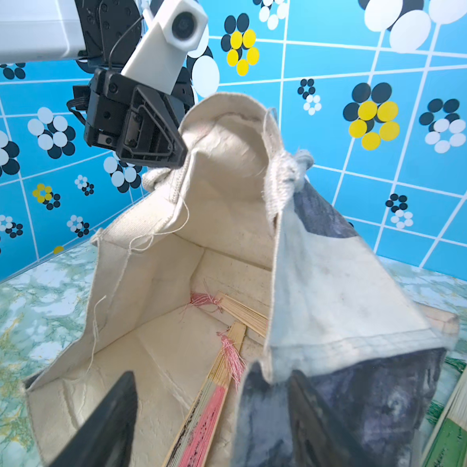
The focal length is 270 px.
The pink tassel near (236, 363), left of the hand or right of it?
I'd say right.

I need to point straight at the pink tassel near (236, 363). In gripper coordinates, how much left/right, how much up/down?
Move 47 millimetres right and 240 millimetres down.

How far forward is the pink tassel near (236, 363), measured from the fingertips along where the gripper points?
Estimated 205 millimetres.

